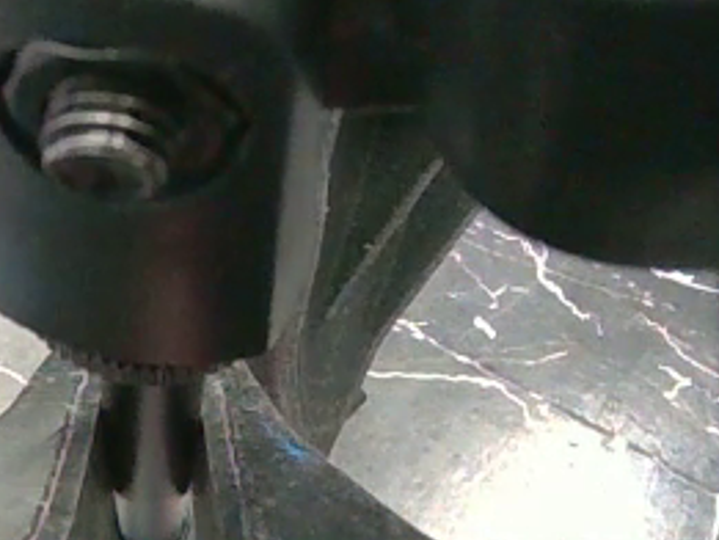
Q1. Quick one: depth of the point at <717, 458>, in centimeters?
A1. 37 centimeters.

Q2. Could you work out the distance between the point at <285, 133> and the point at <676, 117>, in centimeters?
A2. 2 centimeters.

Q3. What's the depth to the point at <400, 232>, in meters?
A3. 0.18 meters.

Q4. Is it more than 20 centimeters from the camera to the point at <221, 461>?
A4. No.

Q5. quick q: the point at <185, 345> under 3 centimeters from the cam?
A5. No.

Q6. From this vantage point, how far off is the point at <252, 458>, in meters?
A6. 0.10 meters.

